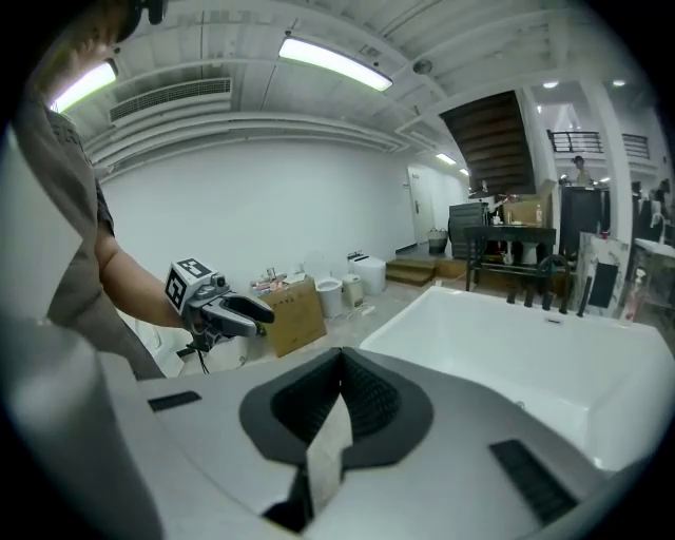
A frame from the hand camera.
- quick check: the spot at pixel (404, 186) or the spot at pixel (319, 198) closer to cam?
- the spot at pixel (319, 198)
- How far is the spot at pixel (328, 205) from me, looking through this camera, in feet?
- 7.9 ft
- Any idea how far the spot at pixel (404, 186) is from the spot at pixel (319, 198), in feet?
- 7.4 ft
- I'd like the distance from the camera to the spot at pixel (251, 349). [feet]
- 5.1 ft
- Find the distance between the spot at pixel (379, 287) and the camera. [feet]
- 7.8 ft
